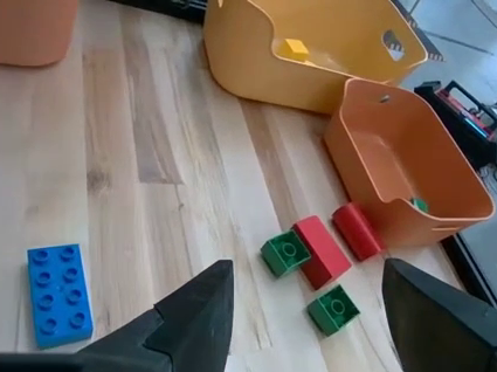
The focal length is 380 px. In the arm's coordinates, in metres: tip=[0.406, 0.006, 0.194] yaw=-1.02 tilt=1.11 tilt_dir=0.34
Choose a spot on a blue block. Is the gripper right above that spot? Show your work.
Blue block: pixel (62, 317)
Where the gripper would land: below the picture
Gap right in the picture ~ -0.082 m
Gap up in the picture ~ 0.047 m
Picture right, in the arm's axes = (cos(yaw), sin(yaw)) = (cos(-1.02), sin(-1.02)) = (0.523, -0.852)
Picture up, in the arm's axes = (-sin(yaw), cos(yaw)) = (0.852, 0.523)
Move = gap right * picture right + gap up * picture up = -0.082 * (0.523, -0.852) + 0.047 * (0.852, 0.523) = (-0.003, 0.094) m
New position = tip + move = (0.406, 0.006) + (-0.003, 0.094) = (0.403, 0.100) m
Length of the move = sqrt((-0.003)**2 + 0.094**2) = 0.094 m
Lined up (within 0.02 m)? 0.094 >= 0.02, so no
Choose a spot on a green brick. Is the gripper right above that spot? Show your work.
Green brick: pixel (332, 310)
Where the gripper would land: below the picture
Gap right in the picture ~ 0.117 m
Gap up in the picture ~ 0.090 m
Picture right, in the arm's axes = (cos(yaw), sin(yaw)) = (cos(-1.02), sin(-1.02)) = (0.523, -0.852)
Picture up, in the arm's axes = (-sin(yaw), cos(yaw)) = (0.852, 0.523)
Move = gap right * picture right + gap up * picture up = 0.117 * (0.523, -0.852) + 0.090 * (0.852, 0.523) = (0.138, -0.053) m
New position = tip + move = (0.406, 0.006) + (0.138, -0.053) = (0.544, -0.047) m
Length of the move = sqrt(0.138**2 + (-0.053)**2) = 0.148 m
Lined up (within 0.02 m)? 0.148 >= 0.02, so no
